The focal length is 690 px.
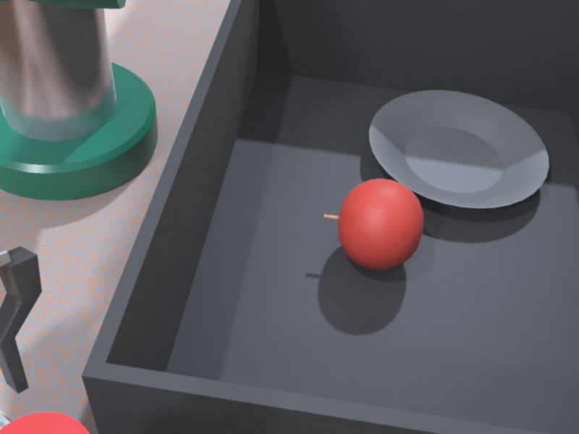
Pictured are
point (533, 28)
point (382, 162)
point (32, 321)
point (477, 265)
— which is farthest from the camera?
point (533, 28)

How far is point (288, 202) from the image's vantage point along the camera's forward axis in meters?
0.52

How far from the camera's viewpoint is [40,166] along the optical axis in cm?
48.2

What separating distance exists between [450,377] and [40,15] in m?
0.34

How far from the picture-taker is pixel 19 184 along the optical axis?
49.3 centimetres

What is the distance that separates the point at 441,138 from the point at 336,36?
12.7 centimetres

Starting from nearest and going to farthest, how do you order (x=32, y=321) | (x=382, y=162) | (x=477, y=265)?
(x=32, y=321)
(x=477, y=265)
(x=382, y=162)

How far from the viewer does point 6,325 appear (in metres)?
0.31

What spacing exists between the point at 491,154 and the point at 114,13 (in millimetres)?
393

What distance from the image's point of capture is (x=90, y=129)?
0.51m

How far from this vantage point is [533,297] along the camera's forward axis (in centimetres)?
47.1

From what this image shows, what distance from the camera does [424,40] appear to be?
0.59 meters

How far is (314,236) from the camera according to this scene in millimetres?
496

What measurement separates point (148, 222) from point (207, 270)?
0.444 feet

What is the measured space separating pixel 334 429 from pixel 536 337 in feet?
0.72

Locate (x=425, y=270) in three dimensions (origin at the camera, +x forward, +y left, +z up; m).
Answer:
(0.482, -0.095, -0.037)

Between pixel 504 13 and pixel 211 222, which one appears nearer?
pixel 211 222

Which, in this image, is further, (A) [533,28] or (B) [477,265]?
(A) [533,28]

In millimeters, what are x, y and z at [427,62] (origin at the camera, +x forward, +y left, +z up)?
(602, -120, 135)

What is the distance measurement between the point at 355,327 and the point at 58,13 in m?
0.27

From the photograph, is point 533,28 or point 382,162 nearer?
point 382,162

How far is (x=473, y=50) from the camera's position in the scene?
1.927 feet

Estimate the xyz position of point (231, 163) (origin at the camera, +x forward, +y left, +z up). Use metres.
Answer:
(0.543, 0.046, 0.042)
